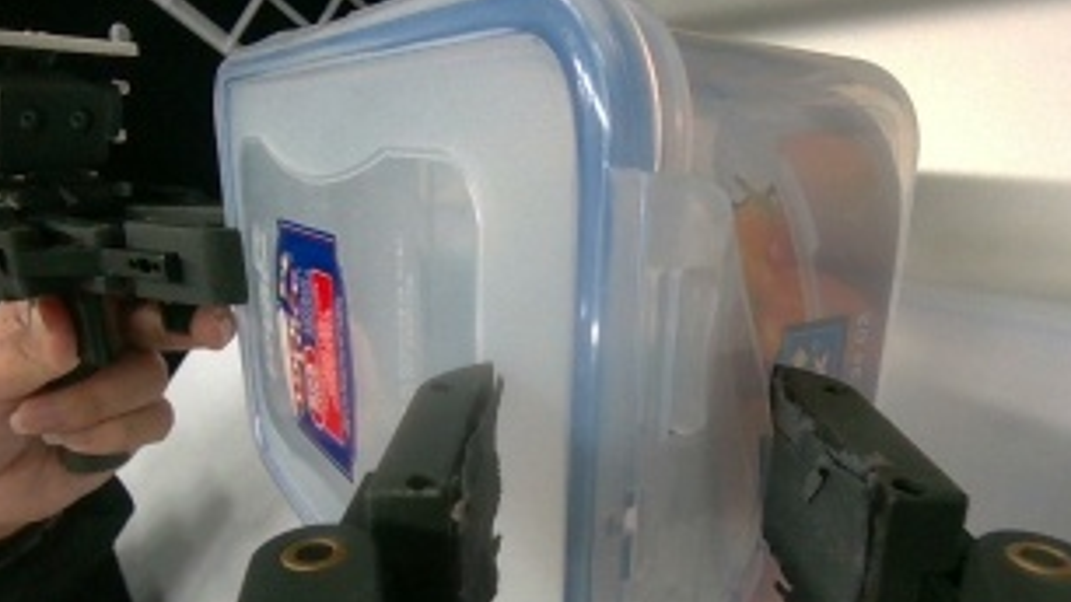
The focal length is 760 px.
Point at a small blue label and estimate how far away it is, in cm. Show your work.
Position in the image: (313, 285)
Opposite edges: (304, 230), (329, 456)
Size in the image = √((329 - 304)² + (456 - 230)²) = 227 px
True size ≈ 6.1 cm
Distance from the camera = focal length · true size / size in the image = 760 · 6.1 / 227 = 20.4 cm
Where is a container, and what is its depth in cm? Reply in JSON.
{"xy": [565, 194], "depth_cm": 8.4}
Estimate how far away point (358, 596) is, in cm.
6.1
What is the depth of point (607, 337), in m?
0.082
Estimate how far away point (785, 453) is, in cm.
9.3
